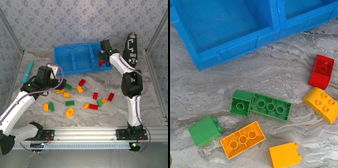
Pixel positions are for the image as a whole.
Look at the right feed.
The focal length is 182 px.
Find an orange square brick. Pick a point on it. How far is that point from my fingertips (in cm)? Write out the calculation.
Where the fingertips would meet: at (260, 156), depth ≈ 9.3 cm
Orange square brick: at (284, 155), depth ≈ 26.2 cm
Ahead = object depth - fingertip depth = 26.2 - 9.3 = 16.9 cm
Right of the fingertips ≈ 3.8 cm
Down from the fingertips ≈ 6.3 cm
Total distance = √(ahead² + right² + down²) = √(16.9² + 3.8² + 6.3²) = 18.4 cm
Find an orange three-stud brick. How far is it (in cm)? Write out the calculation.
Pixel: (242, 139)
Edge pixels: (224, 150), (261, 129)
Span in pixels = √((261 - 224)² + (150 - 129)²) = 43 px
Real span ≈ 6.5 cm
Depth = focal length · real span / span in pixels = 182 · 6.5 / 43 = 27.5 cm
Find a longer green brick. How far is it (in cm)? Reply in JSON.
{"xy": [270, 107], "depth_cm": 30.4}
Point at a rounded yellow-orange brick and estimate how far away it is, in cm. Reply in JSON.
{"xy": [322, 105], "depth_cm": 30.0}
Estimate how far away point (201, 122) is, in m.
0.28
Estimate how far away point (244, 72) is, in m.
0.34
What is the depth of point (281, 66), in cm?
34.3
